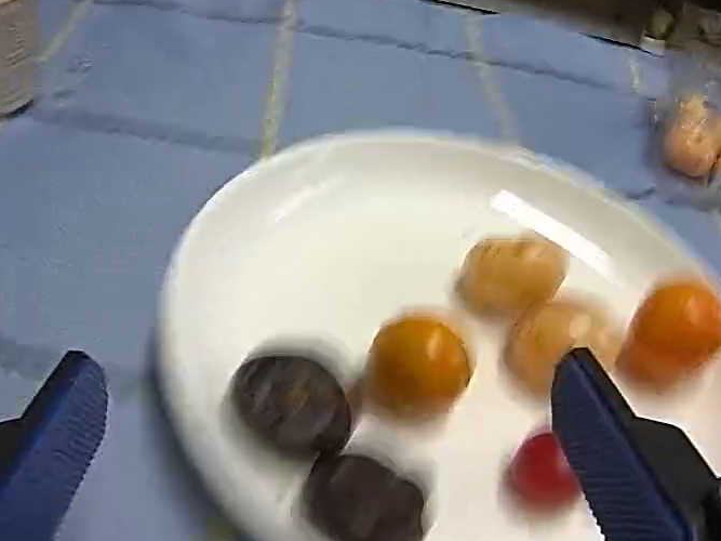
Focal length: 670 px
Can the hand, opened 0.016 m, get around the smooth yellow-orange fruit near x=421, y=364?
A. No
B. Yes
A.

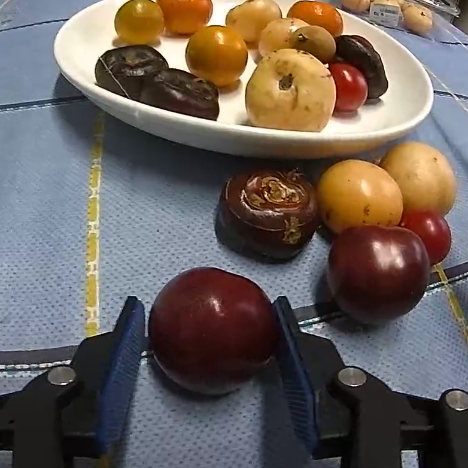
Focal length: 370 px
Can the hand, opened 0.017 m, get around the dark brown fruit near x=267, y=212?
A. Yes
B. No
B.

